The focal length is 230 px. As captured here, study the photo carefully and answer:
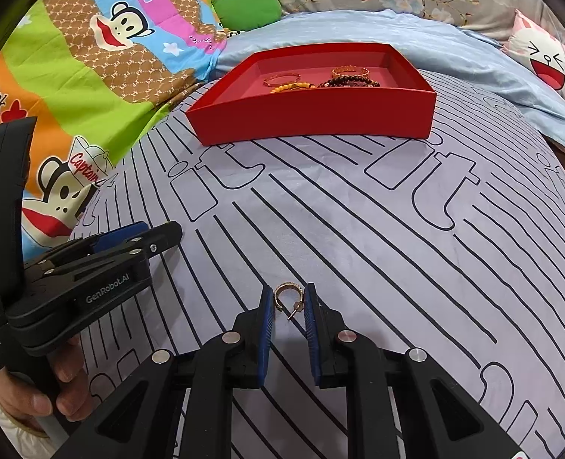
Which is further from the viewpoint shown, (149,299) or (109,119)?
(109,119)

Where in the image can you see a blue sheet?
(474, 52)

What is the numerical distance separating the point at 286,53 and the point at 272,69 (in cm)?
4.3

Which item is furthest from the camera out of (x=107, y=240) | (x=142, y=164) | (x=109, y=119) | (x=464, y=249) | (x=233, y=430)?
(x=109, y=119)

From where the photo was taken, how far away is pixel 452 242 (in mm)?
119

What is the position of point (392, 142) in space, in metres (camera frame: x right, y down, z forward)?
(0.099, -0.080, 0.181)

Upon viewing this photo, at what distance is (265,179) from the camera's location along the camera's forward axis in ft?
0.614

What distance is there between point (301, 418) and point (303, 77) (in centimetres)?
40.7

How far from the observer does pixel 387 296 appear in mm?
115

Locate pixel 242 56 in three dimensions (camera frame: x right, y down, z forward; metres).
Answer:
(-0.100, -0.423, 0.442)

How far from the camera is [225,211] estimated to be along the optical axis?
17.7 cm

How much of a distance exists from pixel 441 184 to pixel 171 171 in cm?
26.3

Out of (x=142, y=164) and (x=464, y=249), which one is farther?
(x=142, y=164)

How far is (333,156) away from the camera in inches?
7.28

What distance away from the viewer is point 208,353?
0.220 ft

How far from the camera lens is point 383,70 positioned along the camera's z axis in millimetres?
289

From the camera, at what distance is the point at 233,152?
0.730 ft

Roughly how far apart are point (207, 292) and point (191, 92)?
19.56 inches
